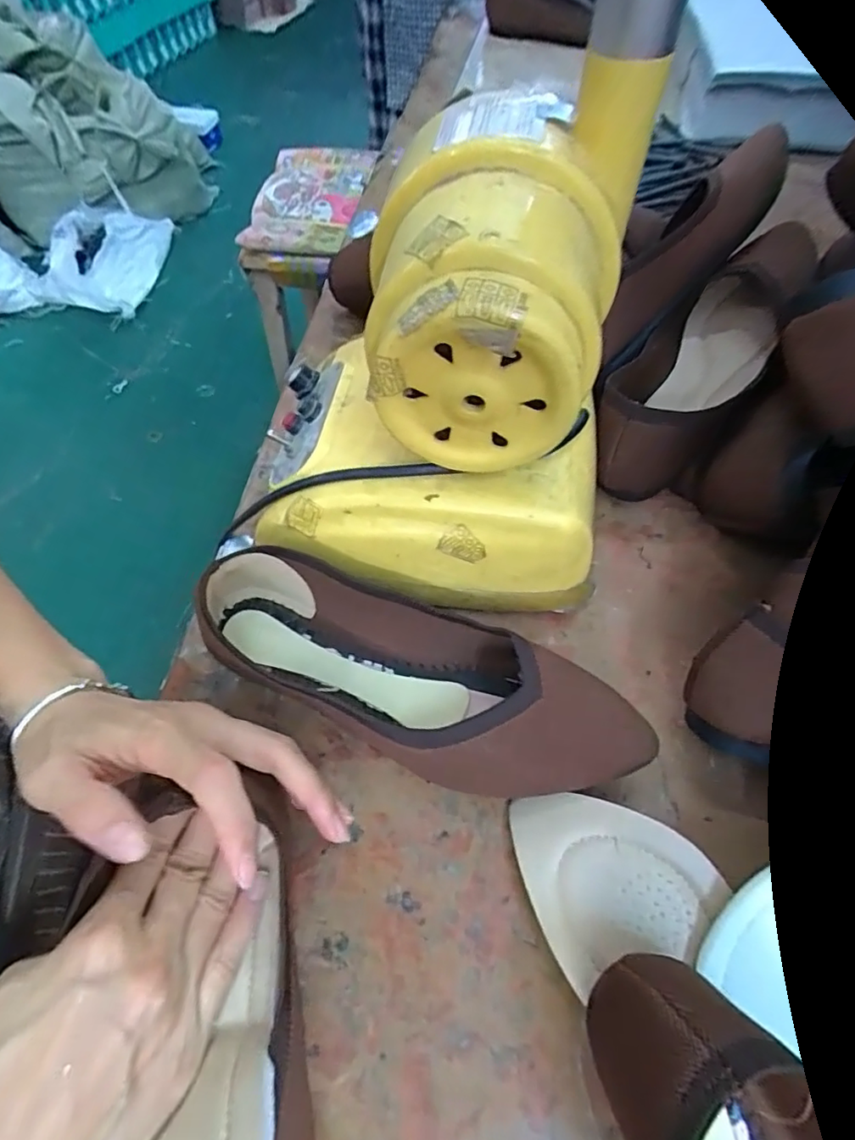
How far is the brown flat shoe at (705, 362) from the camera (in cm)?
40.5
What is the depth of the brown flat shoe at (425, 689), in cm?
30.2
